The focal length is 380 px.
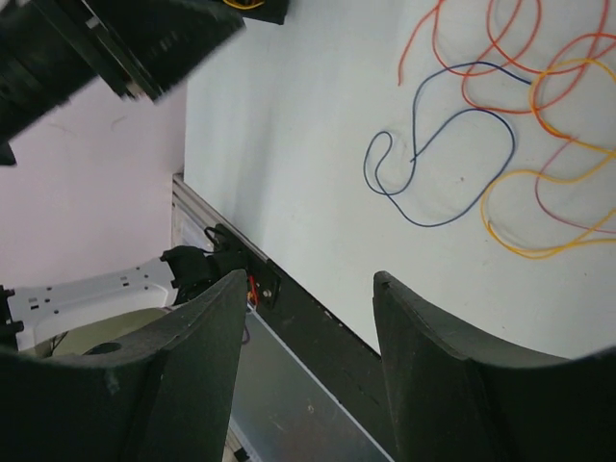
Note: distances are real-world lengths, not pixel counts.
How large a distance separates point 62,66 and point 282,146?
0.32m

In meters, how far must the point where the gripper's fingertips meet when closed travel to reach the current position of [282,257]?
0.45

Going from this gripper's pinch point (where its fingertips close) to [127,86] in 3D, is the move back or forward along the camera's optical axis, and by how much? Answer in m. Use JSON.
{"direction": "forward", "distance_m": 0.103}

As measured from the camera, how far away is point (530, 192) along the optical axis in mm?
311

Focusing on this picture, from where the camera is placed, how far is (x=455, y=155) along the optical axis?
353 millimetres

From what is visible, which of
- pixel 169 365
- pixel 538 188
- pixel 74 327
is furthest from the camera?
pixel 74 327

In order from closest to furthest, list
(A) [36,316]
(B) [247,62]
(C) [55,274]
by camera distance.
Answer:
(A) [36,316] → (B) [247,62] → (C) [55,274]

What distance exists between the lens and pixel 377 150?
418 millimetres

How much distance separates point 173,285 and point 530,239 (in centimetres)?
45.9

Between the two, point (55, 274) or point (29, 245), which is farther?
point (55, 274)

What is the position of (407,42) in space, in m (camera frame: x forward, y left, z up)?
(0.366, -0.093, 0.187)

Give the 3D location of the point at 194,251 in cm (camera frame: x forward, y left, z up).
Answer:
(60.4, 18.8, -3.0)

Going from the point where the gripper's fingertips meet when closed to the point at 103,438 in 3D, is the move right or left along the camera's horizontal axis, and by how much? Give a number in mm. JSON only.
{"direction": "left", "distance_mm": 30}

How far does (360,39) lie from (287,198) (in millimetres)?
237

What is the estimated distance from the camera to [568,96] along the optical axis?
0.28 meters

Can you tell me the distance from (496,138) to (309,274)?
0.32 metres

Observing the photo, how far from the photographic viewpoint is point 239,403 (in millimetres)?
823

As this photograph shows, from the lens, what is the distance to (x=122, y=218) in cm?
81.8

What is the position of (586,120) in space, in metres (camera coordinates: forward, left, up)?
(0.274, -0.202, 0.083)

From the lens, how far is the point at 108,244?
2.715ft

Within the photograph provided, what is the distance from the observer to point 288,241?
0.58 meters

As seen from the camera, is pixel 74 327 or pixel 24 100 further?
pixel 74 327

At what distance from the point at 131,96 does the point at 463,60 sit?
0.28 m

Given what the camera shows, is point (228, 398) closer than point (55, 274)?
Yes

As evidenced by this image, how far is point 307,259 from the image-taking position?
55.0 cm

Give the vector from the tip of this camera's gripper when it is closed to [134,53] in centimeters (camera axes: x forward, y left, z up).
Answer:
(8.6, 11.1, 13.0)

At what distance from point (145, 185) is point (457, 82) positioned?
27.04 inches
